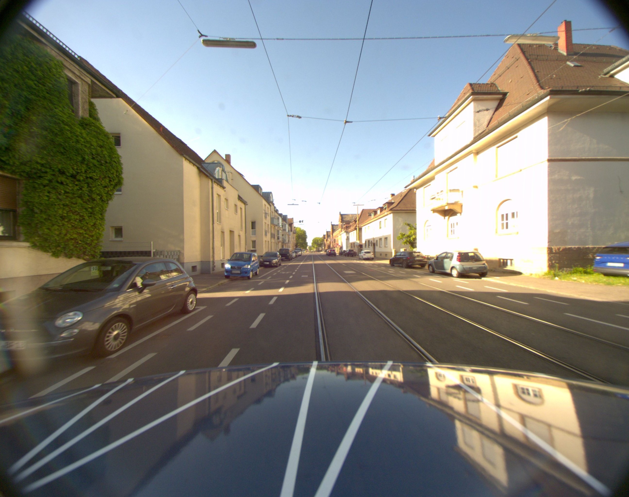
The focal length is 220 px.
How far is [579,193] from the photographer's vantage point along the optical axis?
10.7 meters

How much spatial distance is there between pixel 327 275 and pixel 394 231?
20.3 metres

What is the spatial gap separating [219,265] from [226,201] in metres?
5.45

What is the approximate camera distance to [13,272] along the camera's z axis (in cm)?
522

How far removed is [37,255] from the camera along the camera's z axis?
5660 mm

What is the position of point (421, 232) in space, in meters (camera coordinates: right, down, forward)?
(11.04, -1.96, 23.05)

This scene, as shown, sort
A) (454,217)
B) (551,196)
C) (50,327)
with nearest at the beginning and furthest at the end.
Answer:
(50,327) < (551,196) < (454,217)

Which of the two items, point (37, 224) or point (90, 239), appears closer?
point (37, 224)

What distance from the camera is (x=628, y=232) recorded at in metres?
10.8

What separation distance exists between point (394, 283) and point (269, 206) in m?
28.9

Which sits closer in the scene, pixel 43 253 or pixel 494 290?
pixel 43 253

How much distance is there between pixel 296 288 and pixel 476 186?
1426cm

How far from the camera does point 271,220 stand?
37.2m

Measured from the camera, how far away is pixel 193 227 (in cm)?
1397

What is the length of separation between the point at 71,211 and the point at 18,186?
1002 mm

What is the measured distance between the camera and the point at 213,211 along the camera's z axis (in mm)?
15295

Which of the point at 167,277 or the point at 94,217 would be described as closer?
the point at 167,277

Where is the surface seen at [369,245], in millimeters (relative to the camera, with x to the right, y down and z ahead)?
(10955, -1062, 44983)

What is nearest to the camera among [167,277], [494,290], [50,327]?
[50,327]

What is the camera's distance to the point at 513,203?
1272 cm

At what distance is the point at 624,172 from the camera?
35.2ft

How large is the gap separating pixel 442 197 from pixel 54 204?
2000 cm

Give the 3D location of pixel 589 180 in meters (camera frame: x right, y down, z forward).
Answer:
(13.24, -3.40, 10.68)
